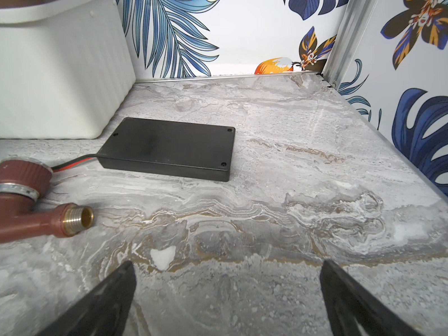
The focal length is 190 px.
Q1. How far left/right must the TCP travel to sit in line with the brown faucet located at column 9, row 222?
A1. Left 18.2 cm

Q2. How far to go forward till I'm level with the brown faucet located at column 9, row 222?
A2. 5.4 cm

